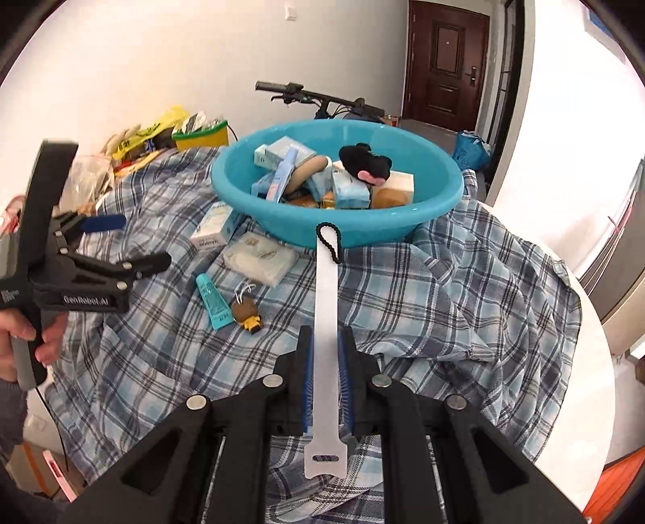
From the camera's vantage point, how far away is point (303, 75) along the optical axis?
45.34 inches

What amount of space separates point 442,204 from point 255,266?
211mm

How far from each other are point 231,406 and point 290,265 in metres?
0.231

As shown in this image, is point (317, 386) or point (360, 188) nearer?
point (317, 386)

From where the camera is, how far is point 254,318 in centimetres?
24.2

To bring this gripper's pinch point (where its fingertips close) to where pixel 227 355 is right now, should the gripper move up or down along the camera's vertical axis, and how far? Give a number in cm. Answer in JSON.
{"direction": "down", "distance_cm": 4.9}

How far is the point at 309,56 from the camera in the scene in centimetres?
109.7

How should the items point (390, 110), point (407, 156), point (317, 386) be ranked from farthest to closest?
point (390, 110) → point (407, 156) → point (317, 386)

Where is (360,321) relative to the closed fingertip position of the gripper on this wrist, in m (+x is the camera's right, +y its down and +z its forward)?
(0.039, 0.016, 0.118)

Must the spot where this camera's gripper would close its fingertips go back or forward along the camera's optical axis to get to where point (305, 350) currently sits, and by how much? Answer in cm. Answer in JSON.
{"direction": "back", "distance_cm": 3.6}

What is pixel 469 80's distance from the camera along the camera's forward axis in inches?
92.25

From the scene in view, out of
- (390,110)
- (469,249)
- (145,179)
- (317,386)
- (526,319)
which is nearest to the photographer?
(317,386)

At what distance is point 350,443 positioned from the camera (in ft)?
0.555

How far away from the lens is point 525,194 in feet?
3.524

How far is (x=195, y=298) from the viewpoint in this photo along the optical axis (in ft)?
0.858

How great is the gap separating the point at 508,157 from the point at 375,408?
1646 mm

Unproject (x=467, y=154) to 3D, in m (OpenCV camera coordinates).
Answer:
(1.479, -1.169, 2.007)

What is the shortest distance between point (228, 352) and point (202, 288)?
82 mm

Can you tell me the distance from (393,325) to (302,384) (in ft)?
0.588

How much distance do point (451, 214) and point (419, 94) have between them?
12.932 ft

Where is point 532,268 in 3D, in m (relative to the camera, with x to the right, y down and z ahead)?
(0.301, -0.001, 0.259)

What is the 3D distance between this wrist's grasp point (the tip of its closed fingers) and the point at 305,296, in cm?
14.4

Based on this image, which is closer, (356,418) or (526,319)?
(356,418)

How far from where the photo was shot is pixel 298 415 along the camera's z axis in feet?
0.207

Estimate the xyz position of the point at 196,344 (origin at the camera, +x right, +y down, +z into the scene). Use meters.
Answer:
(-0.130, 0.077, 0.227)

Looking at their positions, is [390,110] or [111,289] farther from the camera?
[390,110]

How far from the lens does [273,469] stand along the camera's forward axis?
145 mm
